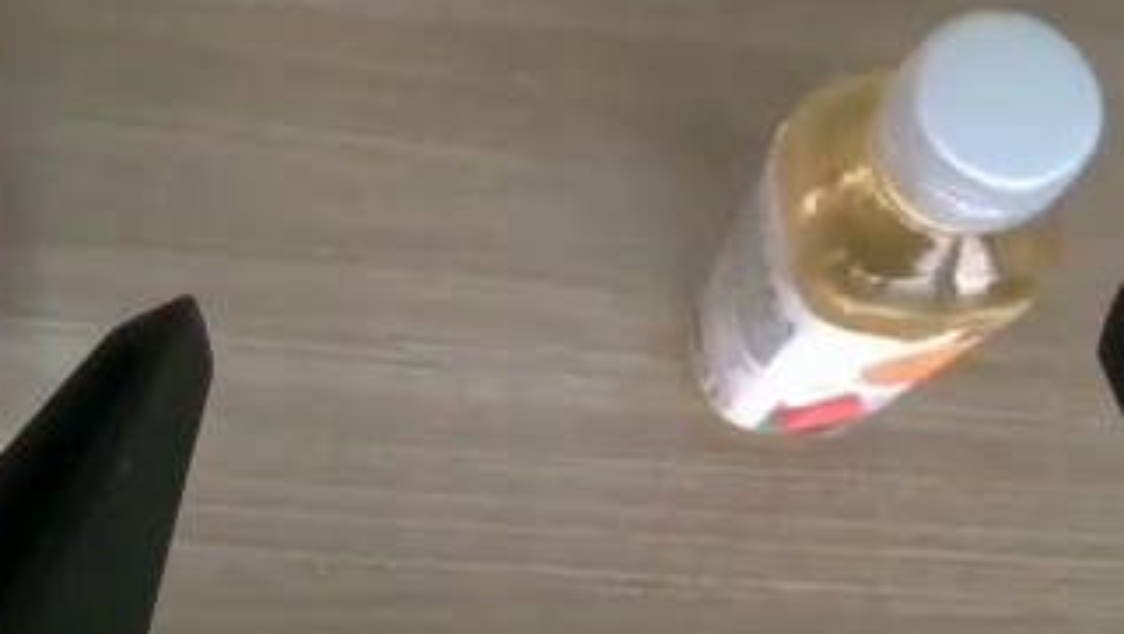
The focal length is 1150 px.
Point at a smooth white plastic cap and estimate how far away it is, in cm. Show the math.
Location: (989, 124)
Opposite edges: (906, 203), (1067, 42)
Size in pixels = sqrt((1067 - 906)^2 + (203 - 42)^2) = 228 px
Real size ≈ 4.1 cm
Distance = focal length * real size / size in pixels = 1150 * 4.1 / 228 = 20.7 cm
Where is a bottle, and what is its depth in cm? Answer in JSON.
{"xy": [887, 257], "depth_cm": 24.1}
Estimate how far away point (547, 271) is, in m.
0.386
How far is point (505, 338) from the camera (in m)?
0.378
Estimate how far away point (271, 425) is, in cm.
36.2
